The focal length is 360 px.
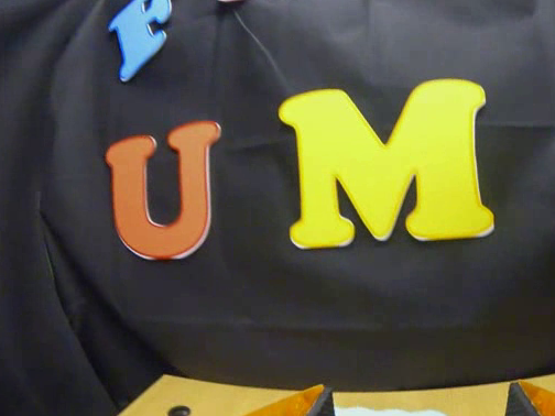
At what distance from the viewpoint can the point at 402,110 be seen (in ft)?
1.702

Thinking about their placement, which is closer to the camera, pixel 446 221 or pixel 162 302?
pixel 446 221

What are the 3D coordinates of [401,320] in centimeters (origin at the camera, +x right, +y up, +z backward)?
(19.8, -21.6, -52.8)

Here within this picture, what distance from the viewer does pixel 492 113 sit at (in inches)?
18.22

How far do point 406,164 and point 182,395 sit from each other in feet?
2.343

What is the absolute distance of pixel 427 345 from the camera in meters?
0.517

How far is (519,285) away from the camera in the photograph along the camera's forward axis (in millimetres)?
453

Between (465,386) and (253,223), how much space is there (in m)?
0.523

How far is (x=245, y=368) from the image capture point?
0.655 meters

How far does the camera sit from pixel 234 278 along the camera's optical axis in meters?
0.641

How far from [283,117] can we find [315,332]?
16.96 inches

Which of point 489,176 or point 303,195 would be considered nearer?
point 489,176

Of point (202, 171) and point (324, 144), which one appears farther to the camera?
point (202, 171)

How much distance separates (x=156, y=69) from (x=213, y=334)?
65.1cm

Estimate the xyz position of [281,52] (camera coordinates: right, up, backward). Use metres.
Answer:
(-0.021, 0.326, -0.604)

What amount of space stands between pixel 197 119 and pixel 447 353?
688mm

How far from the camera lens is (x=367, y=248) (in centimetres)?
54.5

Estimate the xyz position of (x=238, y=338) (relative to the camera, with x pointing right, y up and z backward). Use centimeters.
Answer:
(-9.5, -28.0, -65.0)

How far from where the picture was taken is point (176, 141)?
2.273 ft

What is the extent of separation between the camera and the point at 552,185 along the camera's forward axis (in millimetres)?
426

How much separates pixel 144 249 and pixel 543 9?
95.9 centimetres
